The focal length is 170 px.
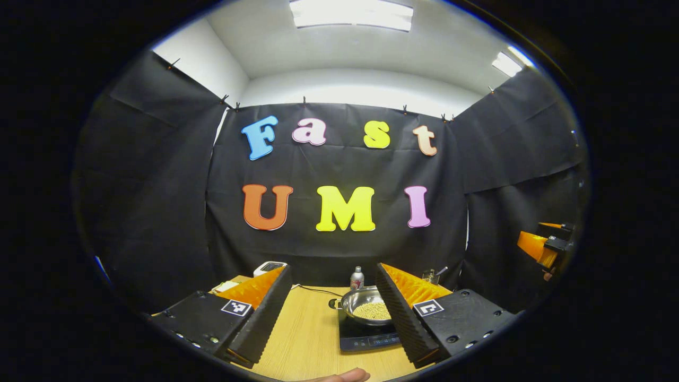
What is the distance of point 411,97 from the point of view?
1510 mm

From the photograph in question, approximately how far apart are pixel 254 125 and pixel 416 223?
1343mm

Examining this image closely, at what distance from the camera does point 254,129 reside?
1.04 meters

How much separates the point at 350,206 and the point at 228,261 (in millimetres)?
872

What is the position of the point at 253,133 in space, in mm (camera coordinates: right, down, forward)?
(-598, -488, 1029)

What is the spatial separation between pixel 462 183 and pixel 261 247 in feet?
4.73

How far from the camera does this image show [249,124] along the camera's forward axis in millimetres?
1038

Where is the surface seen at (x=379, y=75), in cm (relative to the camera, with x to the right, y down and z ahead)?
(53.3, -174.6, 162.3)

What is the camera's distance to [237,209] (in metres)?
0.91

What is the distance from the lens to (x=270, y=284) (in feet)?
0.33

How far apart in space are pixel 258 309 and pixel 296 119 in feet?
4.16

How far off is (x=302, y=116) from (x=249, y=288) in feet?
4.12

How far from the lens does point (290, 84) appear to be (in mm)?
1491

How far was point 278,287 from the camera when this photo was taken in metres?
0.10

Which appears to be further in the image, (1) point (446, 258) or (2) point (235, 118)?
(2) point (235, 118)

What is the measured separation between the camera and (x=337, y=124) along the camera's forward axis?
1129 millimetres

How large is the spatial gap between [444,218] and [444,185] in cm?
25.3

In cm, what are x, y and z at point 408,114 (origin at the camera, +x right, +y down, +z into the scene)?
(59.3, -76.4, 119.1)

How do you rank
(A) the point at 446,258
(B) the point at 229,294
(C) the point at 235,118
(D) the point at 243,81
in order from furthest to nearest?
(D) the point at 243,81, (C) the point at 235,118, (A) the point at 446,258, (B) the point at 229,294

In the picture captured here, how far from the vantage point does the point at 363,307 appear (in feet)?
1.59

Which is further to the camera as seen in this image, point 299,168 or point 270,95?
point 270,95

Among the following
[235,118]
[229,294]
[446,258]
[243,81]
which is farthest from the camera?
[243,81]

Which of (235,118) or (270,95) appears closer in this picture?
(235,118)
